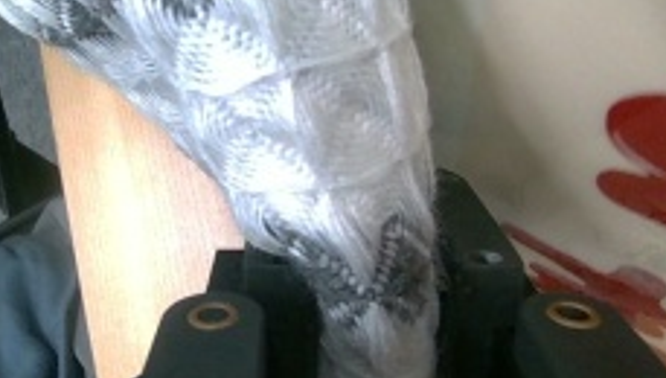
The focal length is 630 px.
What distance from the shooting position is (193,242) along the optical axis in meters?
0.200

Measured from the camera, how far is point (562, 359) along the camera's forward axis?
0.065m

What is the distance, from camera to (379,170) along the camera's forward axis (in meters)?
0.073

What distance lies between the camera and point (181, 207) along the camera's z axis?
20.3cm

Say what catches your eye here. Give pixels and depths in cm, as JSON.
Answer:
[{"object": "cloth", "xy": [271, 24], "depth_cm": 6.5}]

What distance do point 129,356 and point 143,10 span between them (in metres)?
0.157

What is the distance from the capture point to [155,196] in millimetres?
207

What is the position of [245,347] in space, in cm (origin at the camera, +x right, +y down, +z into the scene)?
(-0.9, 1.7, 6.6)

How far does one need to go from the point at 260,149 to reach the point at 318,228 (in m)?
0.011

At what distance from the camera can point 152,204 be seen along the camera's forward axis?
206mm

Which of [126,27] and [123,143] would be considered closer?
[126,27]

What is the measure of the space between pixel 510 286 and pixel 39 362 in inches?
7.53

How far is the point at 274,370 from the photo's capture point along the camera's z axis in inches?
3.14

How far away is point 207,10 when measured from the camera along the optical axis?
0.216 ft

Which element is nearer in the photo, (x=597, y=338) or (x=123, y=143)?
(x=597, y=338)

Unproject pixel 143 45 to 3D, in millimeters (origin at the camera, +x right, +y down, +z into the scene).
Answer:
(-22, -17, 72)
